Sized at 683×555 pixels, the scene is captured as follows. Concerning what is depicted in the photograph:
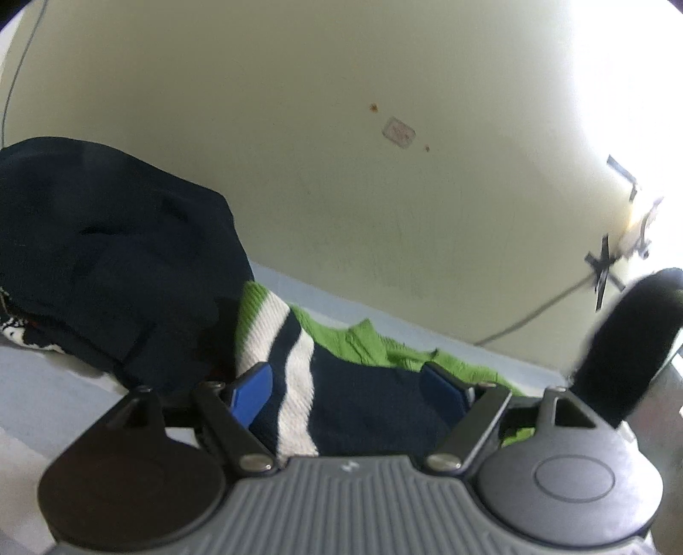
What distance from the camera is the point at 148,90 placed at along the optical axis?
9.11 inches

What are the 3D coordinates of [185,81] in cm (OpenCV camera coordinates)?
(-16.3, -21.4, 23.7)

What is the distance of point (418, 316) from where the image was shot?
0.450 m

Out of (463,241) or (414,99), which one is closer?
(414,99)

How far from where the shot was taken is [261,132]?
0.931 ft

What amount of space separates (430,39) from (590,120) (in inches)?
10.38

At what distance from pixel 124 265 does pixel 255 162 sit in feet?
0.574

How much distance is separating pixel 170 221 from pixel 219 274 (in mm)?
64

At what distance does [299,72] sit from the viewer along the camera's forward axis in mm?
254

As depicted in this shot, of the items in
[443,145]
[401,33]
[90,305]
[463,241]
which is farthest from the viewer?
[463,241]

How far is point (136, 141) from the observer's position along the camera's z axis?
0.260m

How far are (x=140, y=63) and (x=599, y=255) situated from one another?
2.367 ft

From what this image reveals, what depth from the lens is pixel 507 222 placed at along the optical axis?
1.252ft

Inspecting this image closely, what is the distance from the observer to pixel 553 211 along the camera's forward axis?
14.97 inches

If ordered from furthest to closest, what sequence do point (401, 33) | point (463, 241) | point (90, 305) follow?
1. point (463, 241)
2. point (401, 33)
3. point (90, 305)

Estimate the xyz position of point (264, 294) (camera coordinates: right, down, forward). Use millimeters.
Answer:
(-58, -1, 219)

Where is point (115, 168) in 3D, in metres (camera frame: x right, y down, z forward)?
(-0.195, -0.106, 0.200)

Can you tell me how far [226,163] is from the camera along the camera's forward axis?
11.67 inches

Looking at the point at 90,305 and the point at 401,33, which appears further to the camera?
the point at 401,33

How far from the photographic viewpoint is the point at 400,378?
0.940 ft

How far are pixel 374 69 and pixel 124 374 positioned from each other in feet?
1.098

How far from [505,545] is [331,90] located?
13.35 inches

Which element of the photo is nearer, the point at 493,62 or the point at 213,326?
the point at 213,326
